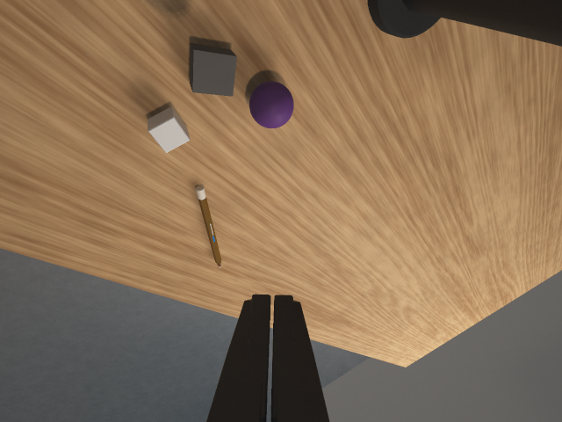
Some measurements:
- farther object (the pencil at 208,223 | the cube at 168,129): The pencil.
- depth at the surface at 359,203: 45 cm.
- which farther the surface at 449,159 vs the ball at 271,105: The surface at 449,159.
